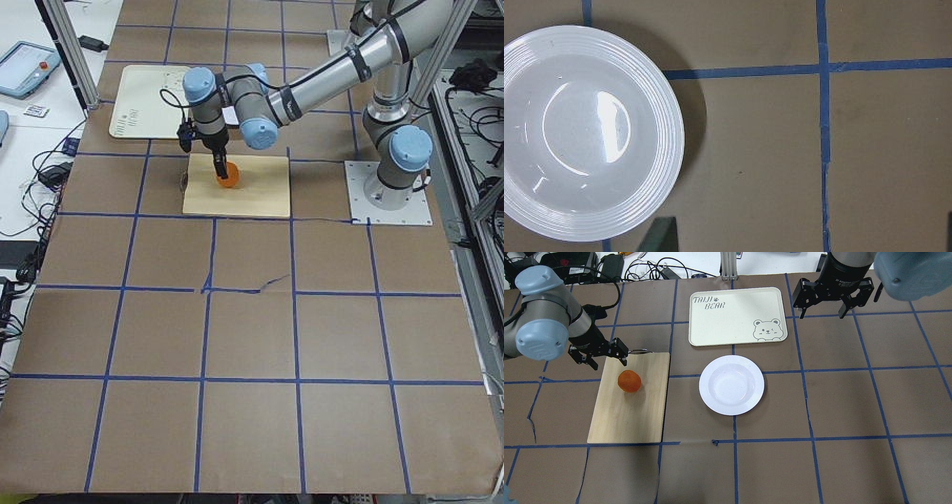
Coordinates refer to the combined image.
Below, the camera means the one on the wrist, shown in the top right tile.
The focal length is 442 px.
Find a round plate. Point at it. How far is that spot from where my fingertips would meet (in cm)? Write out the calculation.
Where the fingertips would meet: at (809, 223), depth ≈ 16.0 cm
Round plate: at (665, 150), depth ≈ 45.2 cm
Ahead = object depth - fingertip depth = 45.2 - 16.0 = 29.2 cm
Right of the fingertips ≈ -12.6 cm
Down from the fingertips ≈ 3.0 cm
Distance = sqrt(ahead^2 + right^2 + down^2) = sqrt(29.2^2 + (-12.6)^2 + 3.0^2) = 31.9 cm
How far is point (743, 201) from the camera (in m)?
0.485
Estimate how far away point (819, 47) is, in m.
0.463
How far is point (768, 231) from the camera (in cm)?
48.8
